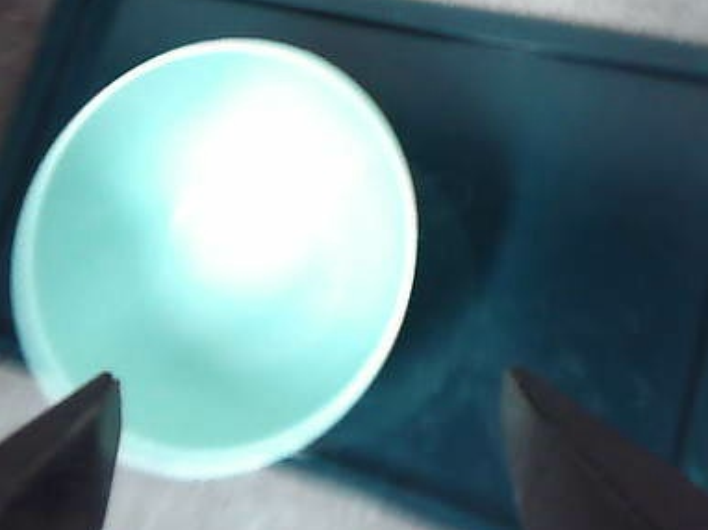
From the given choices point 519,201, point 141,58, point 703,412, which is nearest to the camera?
point 703,412

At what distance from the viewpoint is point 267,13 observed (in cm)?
30.2

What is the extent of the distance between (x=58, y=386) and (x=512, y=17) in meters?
0.185

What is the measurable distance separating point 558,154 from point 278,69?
0.094 m

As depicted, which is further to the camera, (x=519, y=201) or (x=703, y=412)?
(x=519, y=201)

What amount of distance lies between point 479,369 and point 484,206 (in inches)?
2.05

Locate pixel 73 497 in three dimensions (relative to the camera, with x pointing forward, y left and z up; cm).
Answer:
(10.4, 3.4, -2.8)

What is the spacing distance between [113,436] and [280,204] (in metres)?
0.175

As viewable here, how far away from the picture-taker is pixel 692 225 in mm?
258

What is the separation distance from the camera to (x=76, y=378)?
24.6cm

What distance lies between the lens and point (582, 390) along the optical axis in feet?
0.853

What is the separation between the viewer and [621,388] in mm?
257

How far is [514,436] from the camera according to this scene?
116 mm

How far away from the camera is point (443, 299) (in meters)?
0.274

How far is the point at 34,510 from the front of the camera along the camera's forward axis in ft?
0.305

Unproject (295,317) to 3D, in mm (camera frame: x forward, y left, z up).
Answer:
(281, 20, -18)

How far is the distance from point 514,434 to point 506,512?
15.4 centimetres

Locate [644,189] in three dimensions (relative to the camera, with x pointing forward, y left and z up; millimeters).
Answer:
(263, -89, 23)

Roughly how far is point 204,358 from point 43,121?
4.74 inches

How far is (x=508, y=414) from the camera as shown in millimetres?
121

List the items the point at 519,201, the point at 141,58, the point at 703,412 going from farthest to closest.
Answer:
the point at 141,58 → the point at 519,201 → the point at 703,412

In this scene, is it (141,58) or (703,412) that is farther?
(141,58)
